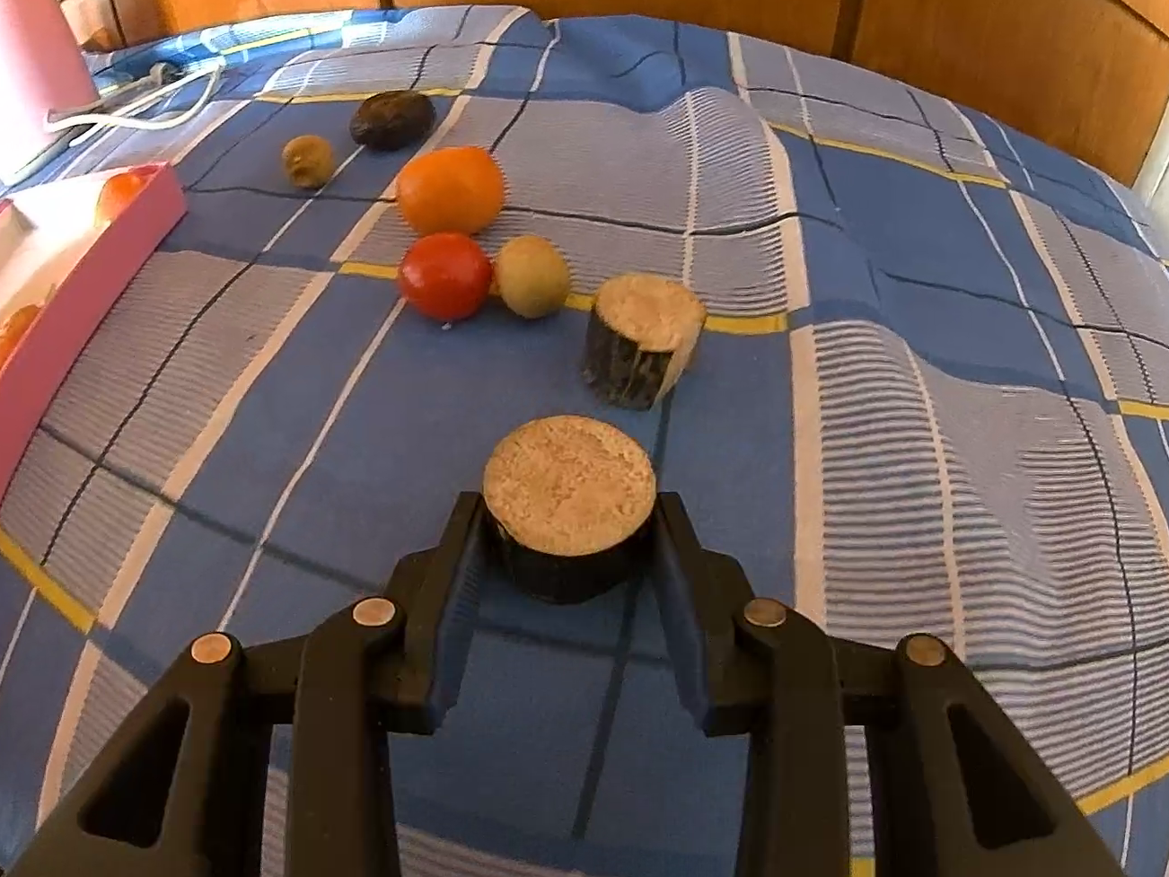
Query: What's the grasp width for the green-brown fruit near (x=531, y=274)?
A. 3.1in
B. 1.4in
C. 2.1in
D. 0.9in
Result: D.
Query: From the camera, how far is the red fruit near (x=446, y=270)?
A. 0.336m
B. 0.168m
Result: B.
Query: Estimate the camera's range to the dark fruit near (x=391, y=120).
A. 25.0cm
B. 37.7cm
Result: A.
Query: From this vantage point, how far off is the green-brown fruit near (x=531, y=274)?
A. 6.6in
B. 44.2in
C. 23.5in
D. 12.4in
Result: A.
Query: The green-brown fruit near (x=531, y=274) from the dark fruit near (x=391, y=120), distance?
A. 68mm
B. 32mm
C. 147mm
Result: C.
